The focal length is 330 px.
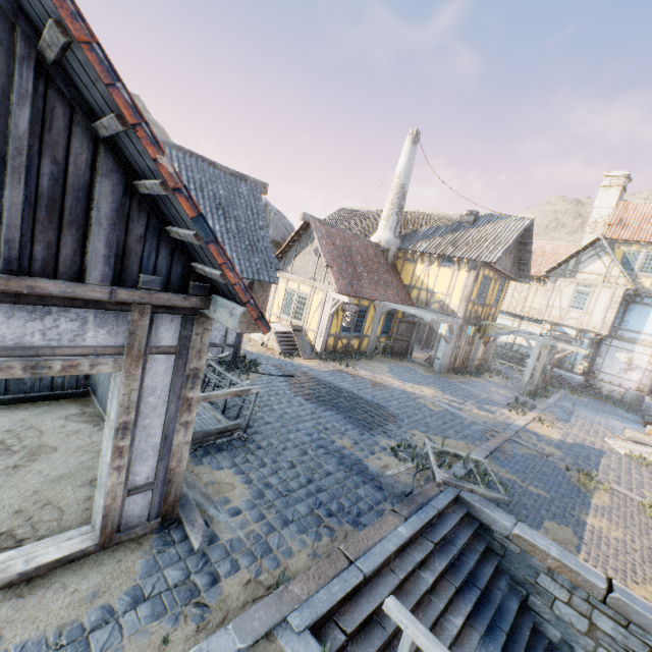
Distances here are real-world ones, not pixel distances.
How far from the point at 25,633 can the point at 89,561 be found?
73cm

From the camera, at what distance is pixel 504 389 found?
16797mm

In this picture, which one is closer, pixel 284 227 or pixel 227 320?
pixel 227 320

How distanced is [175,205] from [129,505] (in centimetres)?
357

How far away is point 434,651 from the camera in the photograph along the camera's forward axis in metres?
2.45

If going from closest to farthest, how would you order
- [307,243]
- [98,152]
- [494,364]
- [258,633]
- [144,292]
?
[98,152] → [144,292] → [258,633] → [307,243] → [494,364]

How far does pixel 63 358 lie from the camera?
3.01 m

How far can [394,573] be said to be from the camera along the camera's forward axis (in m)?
4.61

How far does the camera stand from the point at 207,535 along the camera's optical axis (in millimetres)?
4215

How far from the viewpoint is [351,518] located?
5.23 metres

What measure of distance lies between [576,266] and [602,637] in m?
22.8

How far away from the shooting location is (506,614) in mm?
5434

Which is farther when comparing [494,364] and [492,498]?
[494,364]

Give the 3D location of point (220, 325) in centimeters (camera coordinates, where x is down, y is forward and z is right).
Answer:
(-2, 1009, -326)

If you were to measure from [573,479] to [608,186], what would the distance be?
2343cm

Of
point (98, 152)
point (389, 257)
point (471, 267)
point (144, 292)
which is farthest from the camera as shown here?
point (389, 257)

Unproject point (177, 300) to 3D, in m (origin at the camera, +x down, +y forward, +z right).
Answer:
(-0.26, 3.29, -1.49)

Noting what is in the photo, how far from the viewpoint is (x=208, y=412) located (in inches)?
281

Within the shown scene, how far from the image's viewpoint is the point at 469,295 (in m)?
16.3

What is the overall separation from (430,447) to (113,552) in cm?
650

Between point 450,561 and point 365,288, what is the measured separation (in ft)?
36.5

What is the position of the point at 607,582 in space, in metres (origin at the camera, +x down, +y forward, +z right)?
(4.10, 5.22, 4.51)

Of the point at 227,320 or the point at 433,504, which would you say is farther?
the point at 433,504
